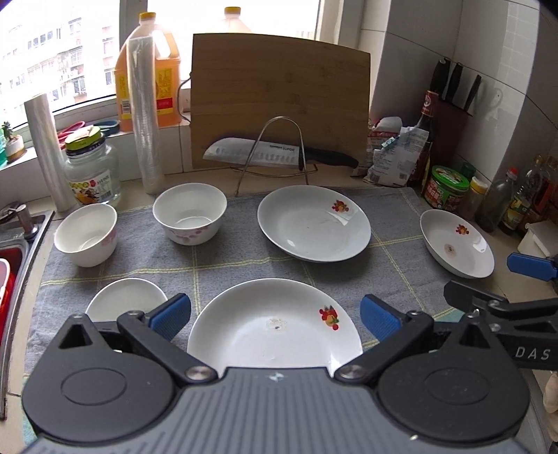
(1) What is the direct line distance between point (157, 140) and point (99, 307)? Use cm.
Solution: 30.9 centimetres
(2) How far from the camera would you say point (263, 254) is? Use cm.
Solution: 38.0 centimetres
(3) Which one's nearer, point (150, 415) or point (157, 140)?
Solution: point (150, 415)
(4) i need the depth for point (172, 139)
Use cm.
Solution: 47.2 centimetres
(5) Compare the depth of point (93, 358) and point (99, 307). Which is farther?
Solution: point (99, 307)
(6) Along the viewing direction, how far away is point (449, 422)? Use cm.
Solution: 3.5 centimetres
